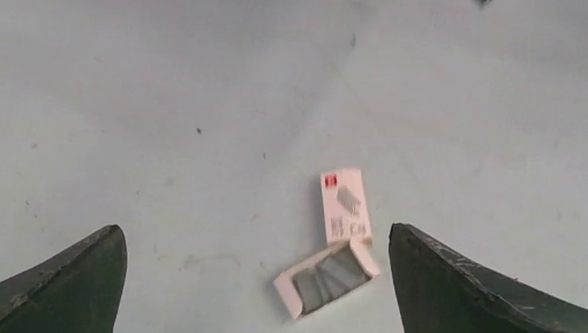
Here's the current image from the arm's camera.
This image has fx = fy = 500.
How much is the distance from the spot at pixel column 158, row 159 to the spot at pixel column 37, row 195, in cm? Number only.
10.4
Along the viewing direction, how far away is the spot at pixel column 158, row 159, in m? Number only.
0.401
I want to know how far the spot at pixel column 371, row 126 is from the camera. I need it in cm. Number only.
39.9
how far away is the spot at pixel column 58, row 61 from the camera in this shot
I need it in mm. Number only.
471
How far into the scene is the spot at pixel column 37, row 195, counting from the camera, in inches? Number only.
15.4
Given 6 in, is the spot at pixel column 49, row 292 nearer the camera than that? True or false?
True.
